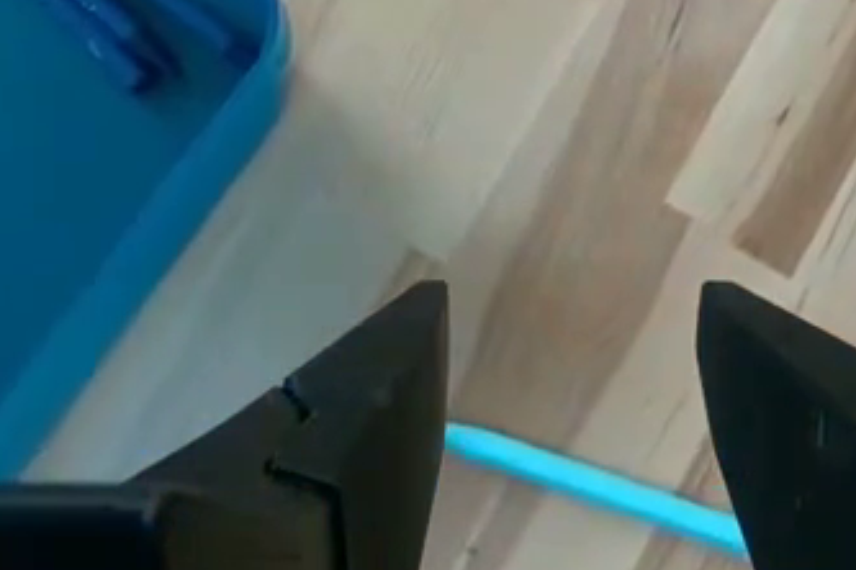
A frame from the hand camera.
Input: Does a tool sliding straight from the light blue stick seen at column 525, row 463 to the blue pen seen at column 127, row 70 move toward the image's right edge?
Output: no
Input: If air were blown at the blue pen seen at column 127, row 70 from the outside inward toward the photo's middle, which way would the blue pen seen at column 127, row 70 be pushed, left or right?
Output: right
